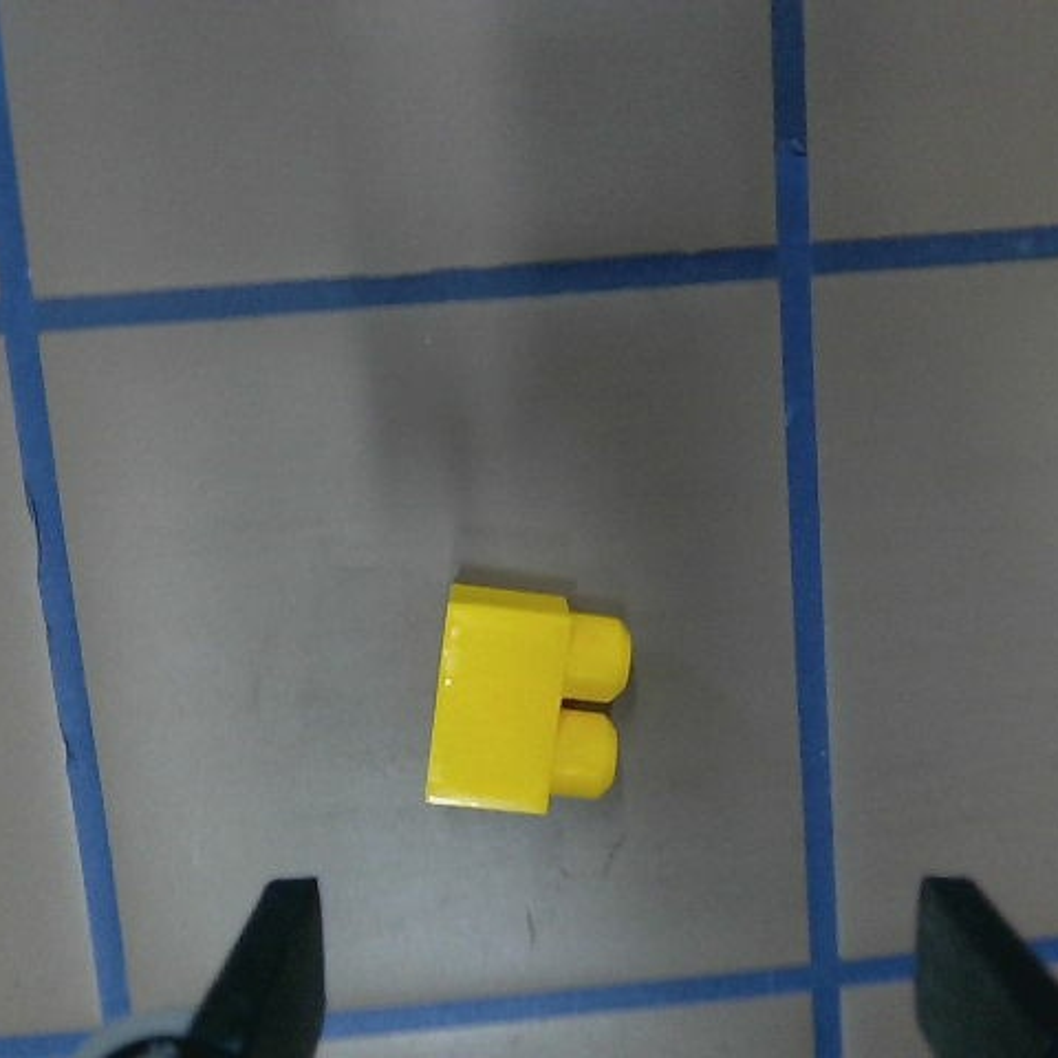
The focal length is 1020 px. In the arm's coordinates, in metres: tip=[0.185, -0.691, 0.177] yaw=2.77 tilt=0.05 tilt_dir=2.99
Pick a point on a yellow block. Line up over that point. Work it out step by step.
Yellow block: at (505, 750)
Spot straight below the gripper: (570, 680)
Offset right in the image ≈ -0.019 m
Offset up in the image ≈ -0.019 m
Image right, in the arm's axes = (cos(yaw), sin(yaw)) = (cos(2.77), sin(2.77)) = (-0.932, 0.363)
Image up, in the arm's axes = (-sin(yaw), cos(yaw)) = (-0.363, -0.932)
Move = offset right * image right + offset up * image up = -0.019 * (-0.932, 0.363) + (-0.019) * (-0.363, -0.932) = (0.025, 0.011) m
New position = tip + move = (0.185, -0.691) + (0.025, 0.011) = (0.210, -0.680) m
Distance to move = sqrt(0.025^2 + 0.011^2) = 0.027 m
Already lined up (within 0.02 m)? 0.027 >= 0.02, so no
